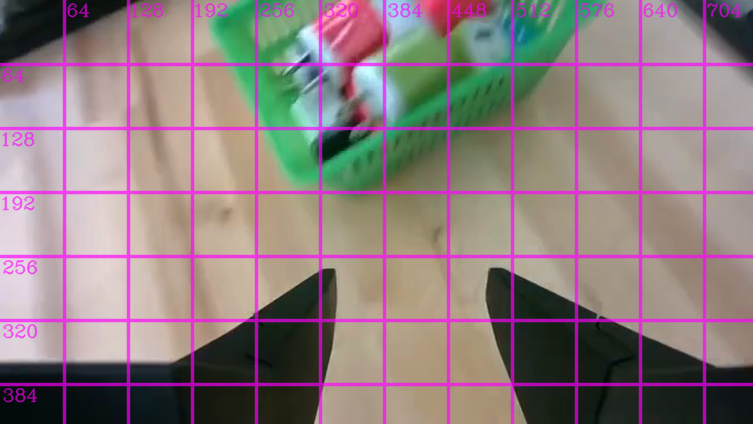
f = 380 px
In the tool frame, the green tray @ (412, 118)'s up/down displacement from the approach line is 1.6 in up.
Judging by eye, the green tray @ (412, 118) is 5.7 in from the camera.
